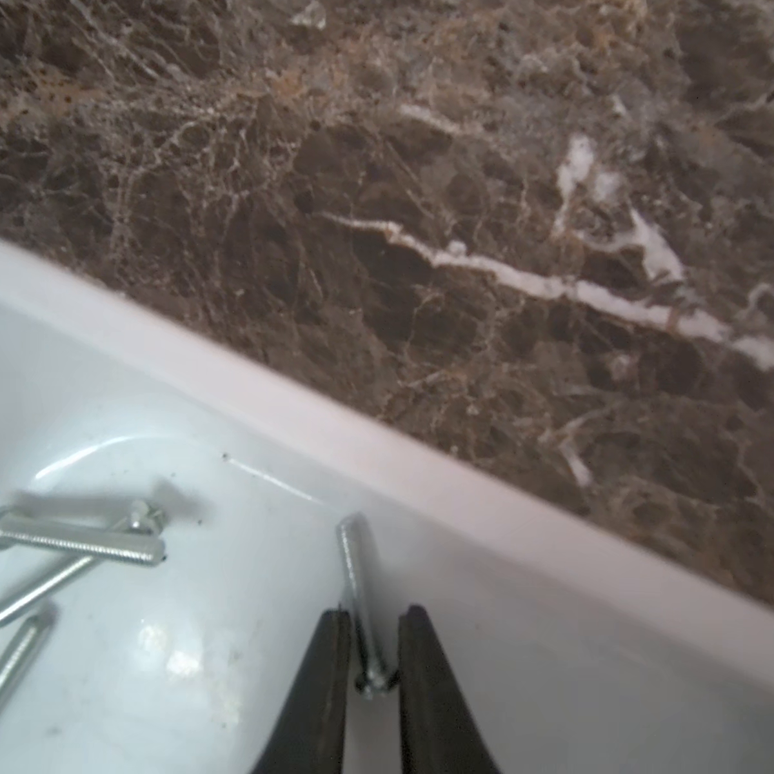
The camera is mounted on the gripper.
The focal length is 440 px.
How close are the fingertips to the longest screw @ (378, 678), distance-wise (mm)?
9 mm.
